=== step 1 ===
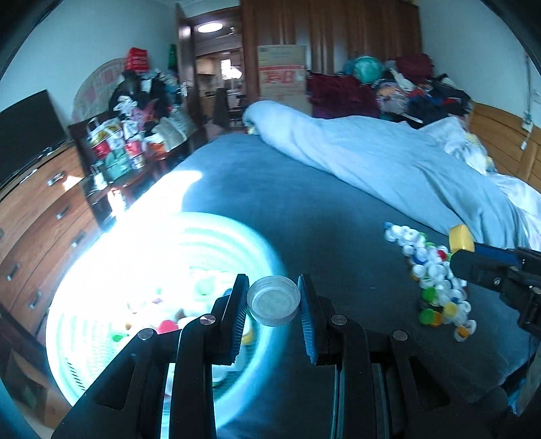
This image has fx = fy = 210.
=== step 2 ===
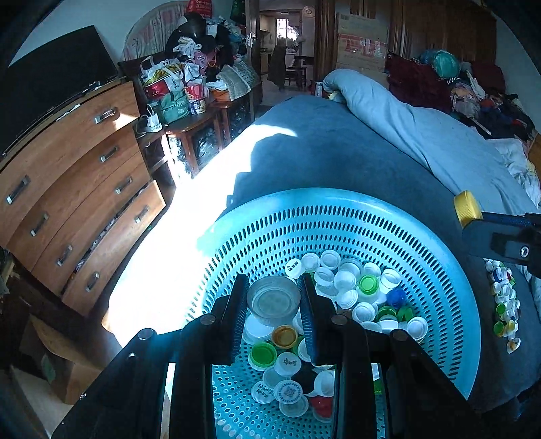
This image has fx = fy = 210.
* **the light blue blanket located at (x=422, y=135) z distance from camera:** 58.3 centimetres.
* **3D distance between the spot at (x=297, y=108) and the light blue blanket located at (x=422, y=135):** 55.1 centimetres.
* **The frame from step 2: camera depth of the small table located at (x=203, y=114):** 104.1 centimetres.
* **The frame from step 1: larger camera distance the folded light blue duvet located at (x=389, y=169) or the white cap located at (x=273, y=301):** The folded light blue duvet.
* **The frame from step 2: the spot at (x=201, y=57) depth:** 98.5 centimetres.
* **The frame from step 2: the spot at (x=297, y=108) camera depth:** 81.3 centimetres.
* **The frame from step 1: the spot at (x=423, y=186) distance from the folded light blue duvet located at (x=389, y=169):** 13.9 centimetres.
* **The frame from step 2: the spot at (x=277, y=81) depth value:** 300.4 centimetres.
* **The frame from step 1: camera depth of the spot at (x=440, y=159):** 63.1 centimetres.
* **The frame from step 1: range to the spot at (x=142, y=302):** 27.0 centimetres.
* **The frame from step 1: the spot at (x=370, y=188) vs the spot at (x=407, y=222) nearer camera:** The spot at (x=407, y=222).
